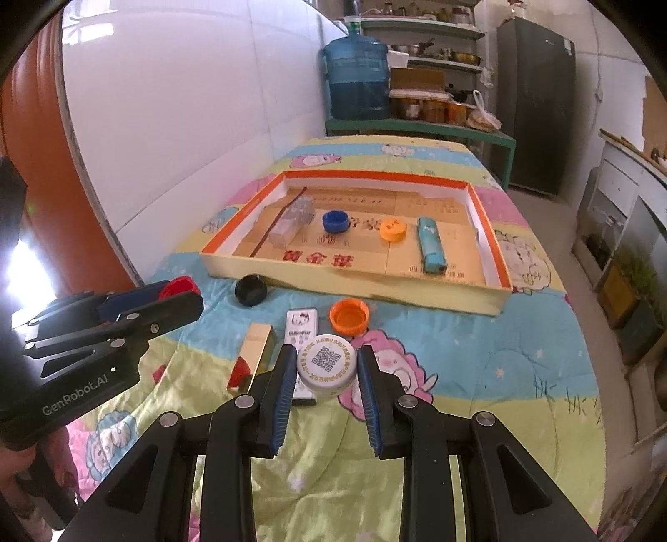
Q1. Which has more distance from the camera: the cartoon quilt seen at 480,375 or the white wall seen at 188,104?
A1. white wall

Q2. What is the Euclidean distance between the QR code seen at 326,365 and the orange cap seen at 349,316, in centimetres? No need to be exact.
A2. 9

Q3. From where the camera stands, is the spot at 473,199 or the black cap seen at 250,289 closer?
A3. black cap seen at 250,289

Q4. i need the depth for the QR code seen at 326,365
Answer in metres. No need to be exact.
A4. 0.12

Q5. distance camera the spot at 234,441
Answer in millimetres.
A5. 60

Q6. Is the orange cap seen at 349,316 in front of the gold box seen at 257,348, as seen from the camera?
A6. no

